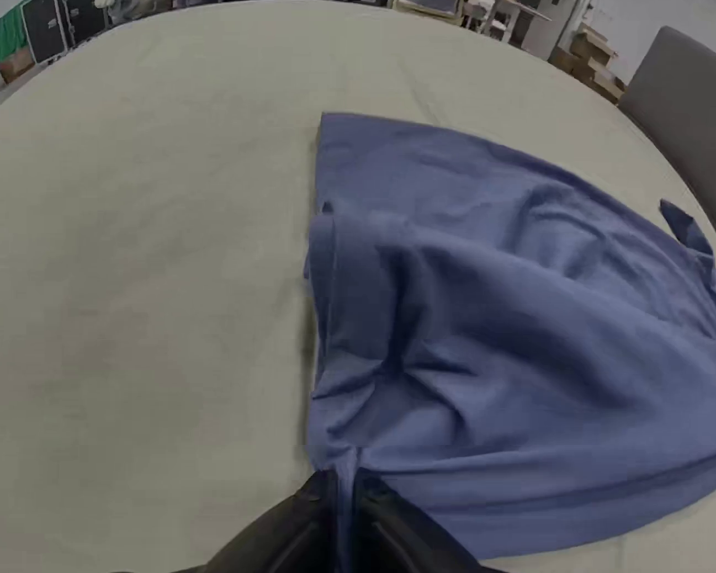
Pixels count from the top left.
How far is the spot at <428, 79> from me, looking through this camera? 337 millimeters
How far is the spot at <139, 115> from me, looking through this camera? 225 millimeters
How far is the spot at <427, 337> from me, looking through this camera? 139 millimeters
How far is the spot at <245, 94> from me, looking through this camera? 251 millimeters
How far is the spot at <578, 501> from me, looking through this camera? 118 millimeters
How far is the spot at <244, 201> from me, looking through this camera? 176 millimeters
